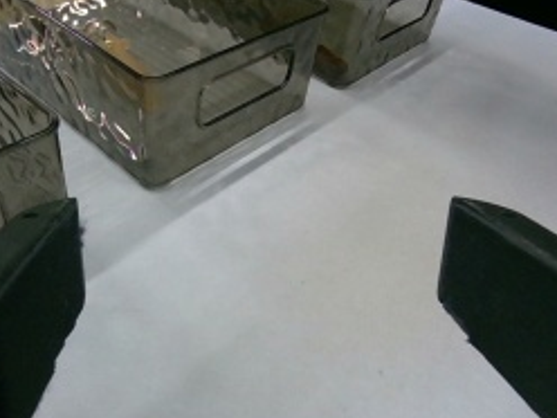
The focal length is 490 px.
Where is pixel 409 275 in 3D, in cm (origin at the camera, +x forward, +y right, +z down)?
(27.0, 6.9, 3.5)

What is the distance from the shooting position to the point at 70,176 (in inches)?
11.16

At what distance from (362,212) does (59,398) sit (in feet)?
0.63

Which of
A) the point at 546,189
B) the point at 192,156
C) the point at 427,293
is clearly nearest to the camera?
the point at 427,293

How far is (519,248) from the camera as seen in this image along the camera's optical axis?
81mm

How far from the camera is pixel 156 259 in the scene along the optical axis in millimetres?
250

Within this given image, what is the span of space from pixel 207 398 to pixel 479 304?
144 millimetres

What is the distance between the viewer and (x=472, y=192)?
32.7 centimetres

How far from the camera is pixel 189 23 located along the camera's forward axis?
0.42 meters

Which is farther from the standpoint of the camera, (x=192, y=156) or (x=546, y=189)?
(x=546, y=189)

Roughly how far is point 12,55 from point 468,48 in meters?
0.40

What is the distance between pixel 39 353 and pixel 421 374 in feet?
0.63

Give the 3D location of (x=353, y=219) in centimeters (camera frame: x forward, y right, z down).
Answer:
(29.4, 4.3, 0.6)

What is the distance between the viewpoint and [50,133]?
0.638 ft

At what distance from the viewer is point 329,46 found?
37.9 centimetres

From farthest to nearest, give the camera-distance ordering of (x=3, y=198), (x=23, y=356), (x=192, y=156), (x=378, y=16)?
(x=378, y=16) → (x=192, y=156) → (x=3, y=198) → (x=23, y=356)

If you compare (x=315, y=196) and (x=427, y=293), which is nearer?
(x=427, y=293)

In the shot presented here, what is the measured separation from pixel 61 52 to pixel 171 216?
11.9cm

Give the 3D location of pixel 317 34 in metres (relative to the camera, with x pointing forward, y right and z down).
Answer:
(0.321, 0.025, -0.114)

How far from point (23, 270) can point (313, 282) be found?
7.76 inches

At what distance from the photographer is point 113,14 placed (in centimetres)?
43.6

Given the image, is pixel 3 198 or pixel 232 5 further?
pixel 232 5

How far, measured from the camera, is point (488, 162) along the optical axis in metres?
0.35
